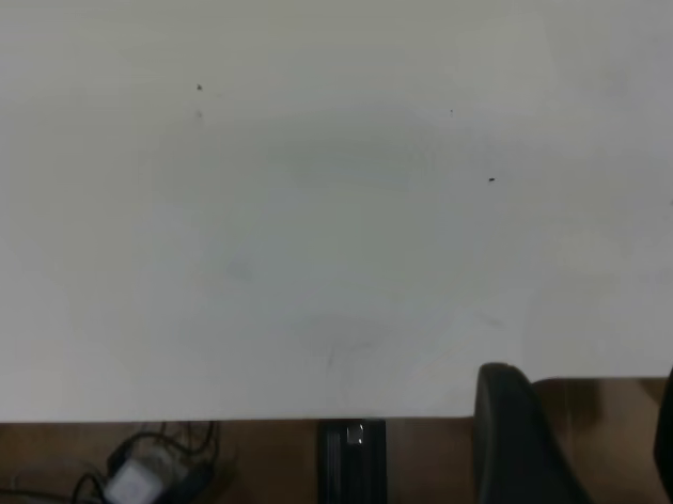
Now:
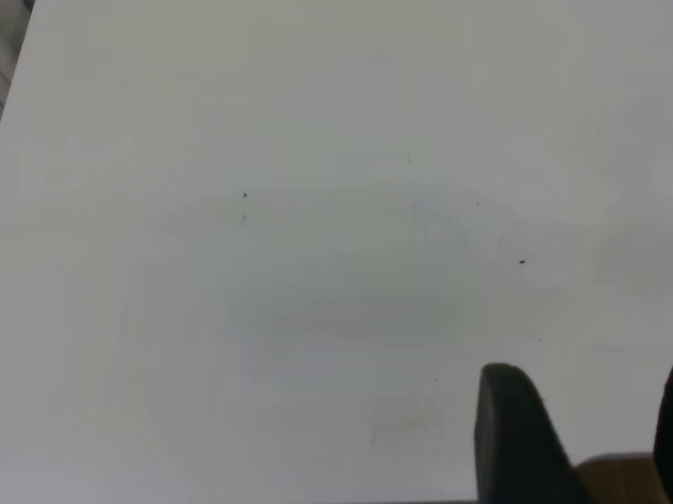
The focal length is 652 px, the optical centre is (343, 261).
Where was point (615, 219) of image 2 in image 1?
[590, 138]
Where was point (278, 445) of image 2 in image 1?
[234, 363]
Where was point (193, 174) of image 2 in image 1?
[139, 61]
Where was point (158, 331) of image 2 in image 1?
[108, 241]
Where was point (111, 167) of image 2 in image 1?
[46, 47]
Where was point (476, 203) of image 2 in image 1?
[448, 113]
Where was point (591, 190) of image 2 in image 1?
[569, 104]
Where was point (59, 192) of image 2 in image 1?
out of view
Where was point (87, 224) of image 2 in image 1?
[22, 116]
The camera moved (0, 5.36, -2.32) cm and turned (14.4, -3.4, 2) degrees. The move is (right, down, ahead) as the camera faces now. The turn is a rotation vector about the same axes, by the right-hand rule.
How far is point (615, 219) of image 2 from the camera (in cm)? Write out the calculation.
Match in image 1: (590, 138)
Lens distortion: small
With the camera's turn undone = (590, 138) rotated by (-14.4, 3.4, -2) degrees = (629, 293)
Parallax in y = 293 - 219 = 74 px
Pixels from centre = 293 - 261 = 32 px
Depth = (focal length * move down - pixels from centre * move ahead) / parallax = (652 * 5.36 - 32 * (-2.32)) / 74 = (3494.72 - (-74.24)) / 74 = 3568.96 / 74 = 48.2 cm
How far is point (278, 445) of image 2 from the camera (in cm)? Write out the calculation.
Match in image 1: (234, 363)
Lens distortion: small
With the camera's turn undone = (234, 363) rotated by (-14.4, 3.4, -2) degrees = (274, 543)
Parallax in y = 543 - 445 = 98 px
Pixels from centre = 543 - 261 = 282 px
Depth = (focal length * move down - pixels from centre * move ahead) / parallax = (652 * 5.36 - 282 * (-2.32)) / 98 = (3494.72 - (-654.24)) / 98 = 4148.96 / 98 = 42.3 cm
